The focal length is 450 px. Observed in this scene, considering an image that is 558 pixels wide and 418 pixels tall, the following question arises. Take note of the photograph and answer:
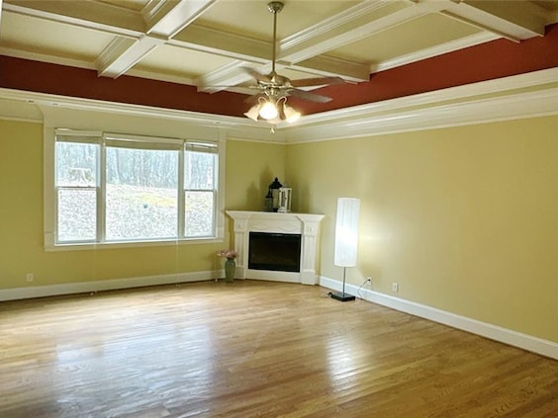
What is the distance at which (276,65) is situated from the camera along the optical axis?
4.53 metres

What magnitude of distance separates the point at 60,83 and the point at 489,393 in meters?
5.18

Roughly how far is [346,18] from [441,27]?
0.88 m

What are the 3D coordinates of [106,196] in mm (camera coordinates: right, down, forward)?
(-2316, -173, 6028)

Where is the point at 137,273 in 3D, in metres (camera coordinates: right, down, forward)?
(-2.01, 0.91, 6.35)

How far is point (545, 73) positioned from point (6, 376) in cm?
472

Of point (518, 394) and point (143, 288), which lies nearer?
point (518, 394)

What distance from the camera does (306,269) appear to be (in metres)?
6.75

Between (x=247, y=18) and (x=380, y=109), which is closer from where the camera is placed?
(x=247, y=18)

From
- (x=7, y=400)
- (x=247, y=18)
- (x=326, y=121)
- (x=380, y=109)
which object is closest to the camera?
(x=7, y=400)

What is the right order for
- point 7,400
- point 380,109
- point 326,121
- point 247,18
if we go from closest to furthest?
1. point 7,400
2. point 247,18
3. point 380,109
4. point 326,121

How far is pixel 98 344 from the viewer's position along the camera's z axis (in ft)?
13.5

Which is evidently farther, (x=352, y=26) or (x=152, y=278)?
(x=152, y=278)

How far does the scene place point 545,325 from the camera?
159 inches

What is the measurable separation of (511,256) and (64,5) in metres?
4.43

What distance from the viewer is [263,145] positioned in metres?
7.27

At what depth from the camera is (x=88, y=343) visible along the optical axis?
4125mm

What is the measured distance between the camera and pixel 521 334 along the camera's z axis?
421 cm

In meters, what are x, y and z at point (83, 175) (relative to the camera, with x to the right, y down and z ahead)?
(-2.55, -0.44, 5.87)

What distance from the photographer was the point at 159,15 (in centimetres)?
337

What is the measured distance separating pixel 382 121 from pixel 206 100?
93.7 inches

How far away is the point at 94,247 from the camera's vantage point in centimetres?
598

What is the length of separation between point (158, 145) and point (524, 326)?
4.98m
